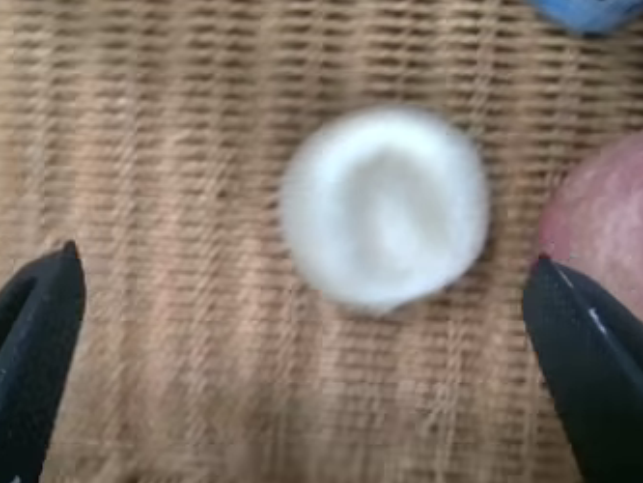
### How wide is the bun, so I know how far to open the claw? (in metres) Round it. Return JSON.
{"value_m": 0.06}

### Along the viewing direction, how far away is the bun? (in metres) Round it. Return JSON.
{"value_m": 0.17}

